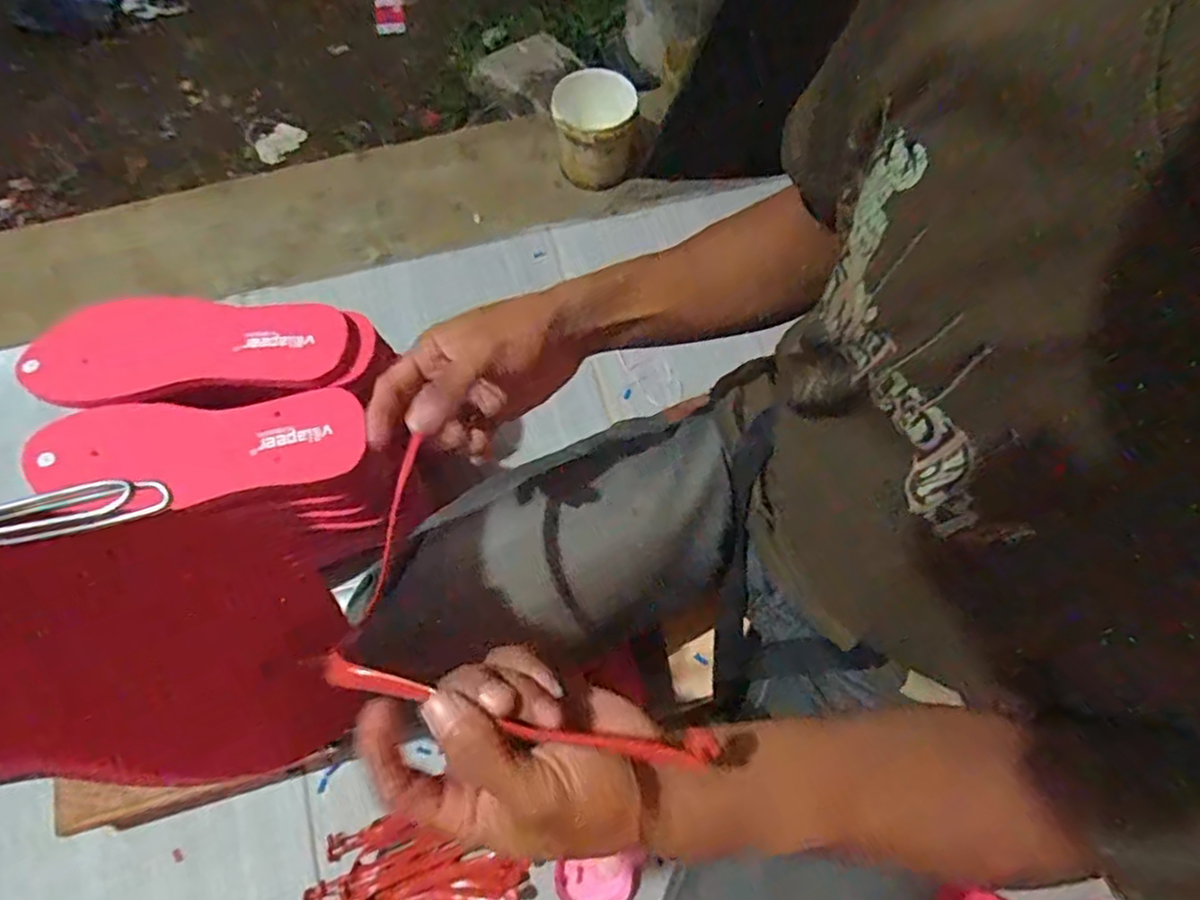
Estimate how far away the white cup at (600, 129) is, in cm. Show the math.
Edges: (595, 68), (595, 191)
Actual size ≈ 19.4 cm
Size in pixels = 191 - 68 = 123 px
Focal length ≈ 650 px
Distance from the camera = focal length × actual size / size in pixels = 650 × 19.4 / 123 = 102.5 cm
